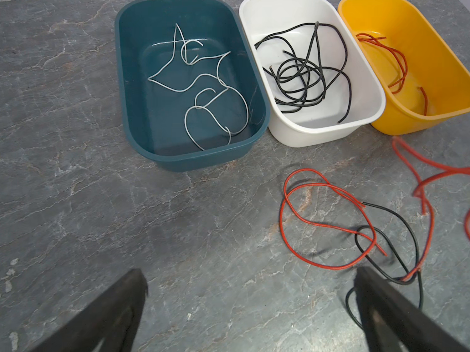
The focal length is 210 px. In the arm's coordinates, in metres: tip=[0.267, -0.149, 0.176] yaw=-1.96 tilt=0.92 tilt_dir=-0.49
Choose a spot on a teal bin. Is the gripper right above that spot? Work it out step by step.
Teal bin: pixel (153, 107)
Where the gripper would land: (225, 276)
Gap right in the picture ≈ -0.111 m
Gap up in the picture ≈ 0.205 m
Picture right, in the arm's axes = (cos(yaw), sin(yaw)) = (cos(-1.96), sin(-1.96)) = (-0.379, -0.925)
Picture up, in the arm's axes = (-sin(yaw), cos(yaw)) = (0.925, -0.379)
Move = gap right × picture right + gap up × picture up = -0.111 × (-0.379, -0.925) + 0.205 × (0.925, -0.379) = (0.232, 0.025) m
Target = tip + move = (0.267, -0.149) + (0.232, 0.025) = (0.499, -0.124) m
Length of the move = √(0.232² + 0.025²) = 0.233 m
Lined up (within 0.02 m)? 0.233 ≥ 0.02, so no
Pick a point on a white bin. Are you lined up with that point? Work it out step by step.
White bin: pixel (272, 12)
Where the gripper would land: (225, 276)
Gap right in the picture ≈ 0.065 m
Gap up in the picture ≈ 0.377 m
Picture right, in the arm's axes = (cos(yaw), sin(yaw)) = (cos(-1.96), sin(-1.96)) = (-0.379, -0.925)
Picture up, in the arm's axes = (-sin(yaw), cos(yaw)) = (0.925, -0.379)
Move = gap right × picture right + gap up × picture up = 0.065 × (-0.379, -0.925) + 0.377 × (0.925, -0.379) = (0.324, -0.203) m
Target = tip + move = (0.267, -0.149) + (0.324, -0.203) = (0.591, -0.352) m
Length of the move = √(0.324² + (-0.203)²) = 0.382 m
Lined up (within 0.02 m)? 0.382 ≥ 0.02, so no
